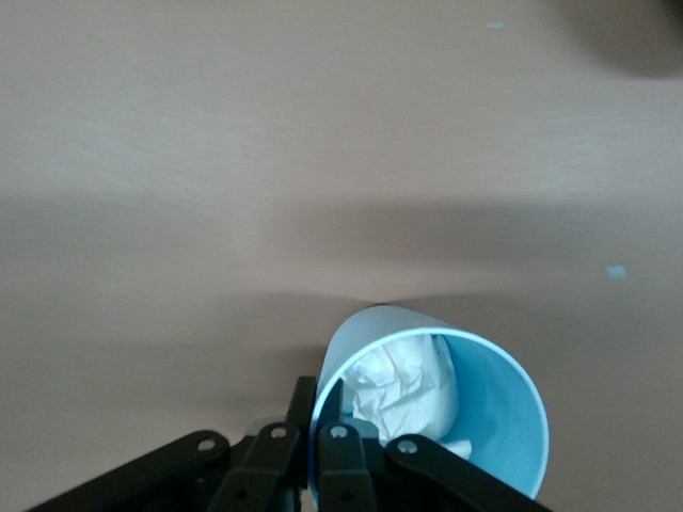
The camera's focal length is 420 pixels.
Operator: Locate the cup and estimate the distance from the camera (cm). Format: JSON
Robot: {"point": [485, 412], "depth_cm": 16.5}
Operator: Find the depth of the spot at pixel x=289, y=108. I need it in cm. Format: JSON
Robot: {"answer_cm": 19.1}
